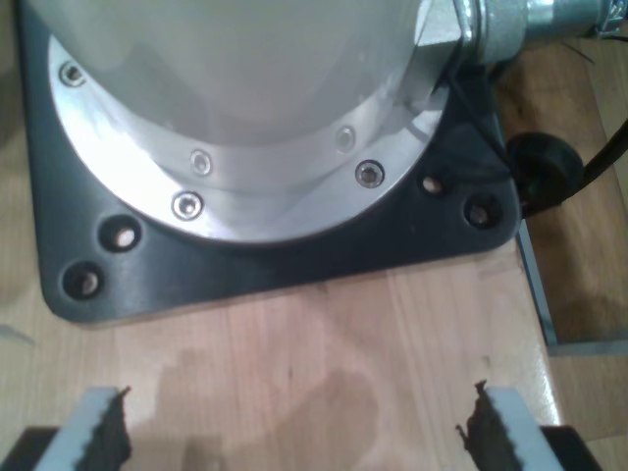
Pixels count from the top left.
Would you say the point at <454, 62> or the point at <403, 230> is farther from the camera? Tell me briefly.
That would be the point at <403, 230>.
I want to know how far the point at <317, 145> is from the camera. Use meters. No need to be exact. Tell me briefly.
Roughly 0.16 m.
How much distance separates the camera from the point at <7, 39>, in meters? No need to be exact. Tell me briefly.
I'd estimate 0.20 m.
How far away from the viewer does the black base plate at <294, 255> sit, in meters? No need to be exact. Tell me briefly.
Depth: 0.18 m.
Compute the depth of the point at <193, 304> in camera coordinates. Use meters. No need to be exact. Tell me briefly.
About 0.18 m.
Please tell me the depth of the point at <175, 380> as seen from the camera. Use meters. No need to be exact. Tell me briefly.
Close to 0.18 m.
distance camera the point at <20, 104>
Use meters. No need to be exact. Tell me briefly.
About 0.20 m from the camera.
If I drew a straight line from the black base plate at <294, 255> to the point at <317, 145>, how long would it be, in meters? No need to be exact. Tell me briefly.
Somewhere around 0.04 m.
